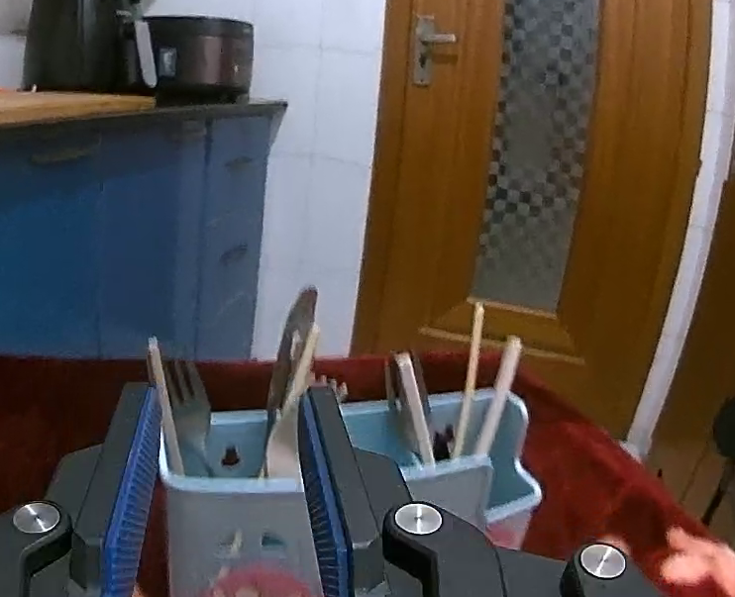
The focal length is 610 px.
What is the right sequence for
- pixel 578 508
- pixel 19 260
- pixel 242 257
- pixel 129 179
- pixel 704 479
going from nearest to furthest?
pixel 578 508
pixel 19 260
pixel 129 179
pixel 704 479
pixel 242 257

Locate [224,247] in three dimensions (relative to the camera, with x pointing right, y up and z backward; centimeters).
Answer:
(-34.8, 12.5, -146.0)

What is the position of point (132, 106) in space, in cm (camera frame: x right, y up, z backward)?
(-38.0, 31.6, -91.4)

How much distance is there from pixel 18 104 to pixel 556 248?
1322 millimetres

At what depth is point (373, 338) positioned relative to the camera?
1.74 m

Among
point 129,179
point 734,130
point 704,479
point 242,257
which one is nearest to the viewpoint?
point 129,179

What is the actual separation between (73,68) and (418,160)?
34.83 inches

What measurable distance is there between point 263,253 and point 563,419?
1.32 metres

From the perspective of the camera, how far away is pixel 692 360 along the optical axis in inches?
54.12

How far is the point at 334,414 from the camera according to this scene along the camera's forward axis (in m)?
0.11

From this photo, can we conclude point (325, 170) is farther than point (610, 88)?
Yes

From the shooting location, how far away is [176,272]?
1242 millimetres

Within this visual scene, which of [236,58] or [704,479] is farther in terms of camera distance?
[236,58]

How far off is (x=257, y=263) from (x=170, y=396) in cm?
146.7

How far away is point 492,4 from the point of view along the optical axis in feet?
4.61

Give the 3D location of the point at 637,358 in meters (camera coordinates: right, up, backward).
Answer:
(0.764, -0.178, -1.597)

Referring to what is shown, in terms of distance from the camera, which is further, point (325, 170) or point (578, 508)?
point (325, 170)

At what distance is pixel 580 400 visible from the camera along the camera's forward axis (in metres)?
1.68

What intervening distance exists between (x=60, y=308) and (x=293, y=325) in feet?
2.36

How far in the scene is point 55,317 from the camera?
0.86m

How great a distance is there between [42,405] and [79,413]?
3.3cm

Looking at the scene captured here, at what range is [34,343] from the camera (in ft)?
2.67

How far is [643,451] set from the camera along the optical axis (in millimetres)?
1608
